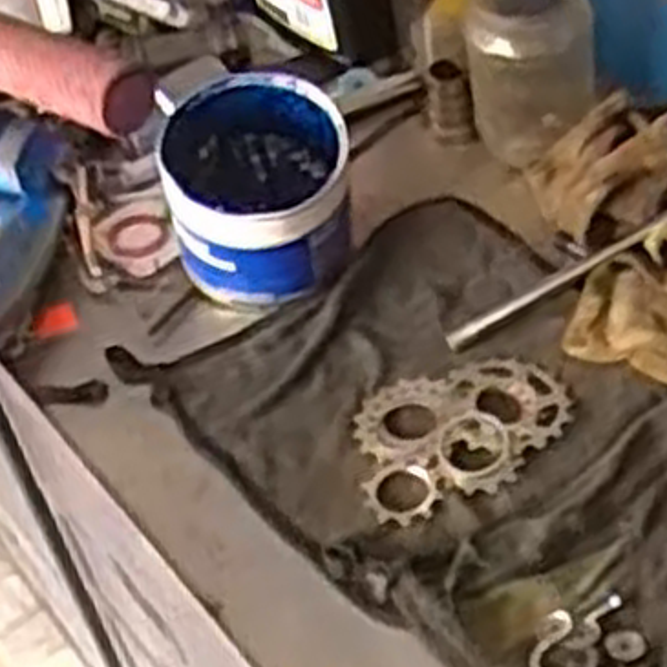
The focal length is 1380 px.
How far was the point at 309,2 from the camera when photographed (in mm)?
883

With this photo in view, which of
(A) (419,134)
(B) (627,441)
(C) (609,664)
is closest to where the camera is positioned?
(C) (609,664)

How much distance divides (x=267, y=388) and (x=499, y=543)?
0.158 meters

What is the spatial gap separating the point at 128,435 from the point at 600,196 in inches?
11.17

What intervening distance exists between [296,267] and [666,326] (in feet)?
0.662

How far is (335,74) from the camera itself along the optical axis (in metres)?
0.891

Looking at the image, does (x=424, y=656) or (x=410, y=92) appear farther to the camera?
(x=410, y=92)

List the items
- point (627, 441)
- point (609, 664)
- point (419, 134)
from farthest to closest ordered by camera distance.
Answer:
point (419, 134), point (627, 441), point (609, 664)

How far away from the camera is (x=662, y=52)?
0.800m

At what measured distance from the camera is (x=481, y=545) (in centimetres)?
66.2

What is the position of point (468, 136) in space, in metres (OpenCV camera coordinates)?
(0.085, -0.125, 0.864)

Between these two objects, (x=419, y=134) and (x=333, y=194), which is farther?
(x=419, y=134)

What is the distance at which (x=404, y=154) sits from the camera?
0.873m

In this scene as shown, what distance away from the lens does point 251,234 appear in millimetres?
733

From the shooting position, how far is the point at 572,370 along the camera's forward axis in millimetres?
729

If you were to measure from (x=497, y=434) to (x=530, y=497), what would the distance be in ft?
0.139

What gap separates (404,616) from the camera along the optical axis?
64.5cm

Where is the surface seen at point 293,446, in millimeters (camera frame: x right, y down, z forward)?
(-20, 58, 723)

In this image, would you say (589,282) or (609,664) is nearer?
(609,664)

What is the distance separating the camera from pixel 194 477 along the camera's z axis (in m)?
0.720

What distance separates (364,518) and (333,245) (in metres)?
0.160

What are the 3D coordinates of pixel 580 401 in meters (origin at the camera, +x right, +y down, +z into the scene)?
(0.129, 0.036, 0.717)

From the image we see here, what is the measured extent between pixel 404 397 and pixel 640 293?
0.139m
